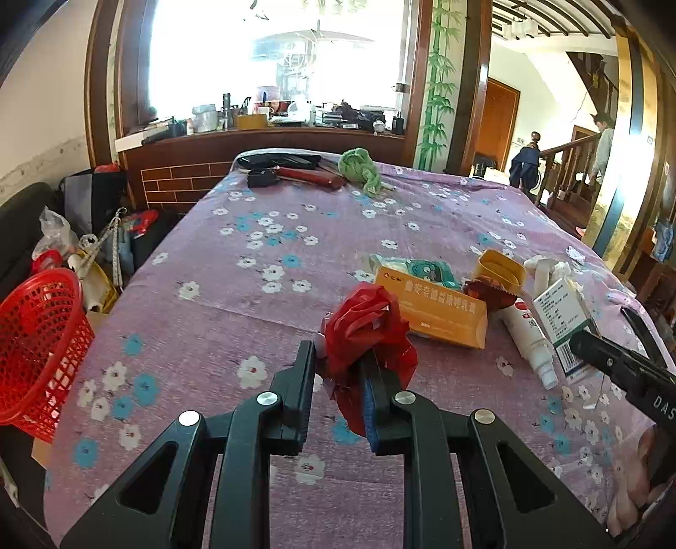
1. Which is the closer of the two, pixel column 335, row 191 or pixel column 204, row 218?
pixel column 204, row 218
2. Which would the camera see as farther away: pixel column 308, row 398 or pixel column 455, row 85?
pixel column 455, row 85
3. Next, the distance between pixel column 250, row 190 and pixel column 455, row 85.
0.964 metres
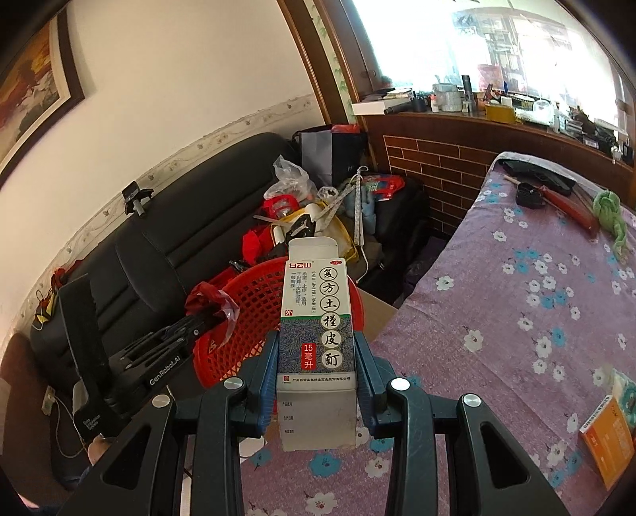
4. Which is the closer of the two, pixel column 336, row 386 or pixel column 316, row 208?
pixel column 336, row 386
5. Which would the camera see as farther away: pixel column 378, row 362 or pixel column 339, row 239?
pixel column 339, row 239
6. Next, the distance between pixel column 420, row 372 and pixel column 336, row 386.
0.150 metres
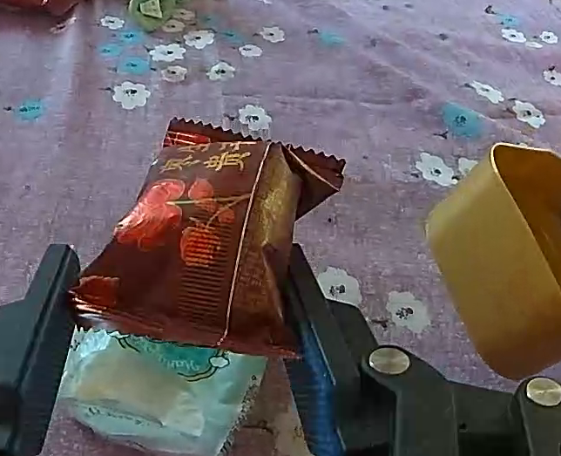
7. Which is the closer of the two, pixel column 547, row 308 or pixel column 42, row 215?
pixel column 547, row 308
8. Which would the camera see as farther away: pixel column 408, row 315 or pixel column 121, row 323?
pixel column 408, row 315
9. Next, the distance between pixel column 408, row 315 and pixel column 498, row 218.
0.088 metres
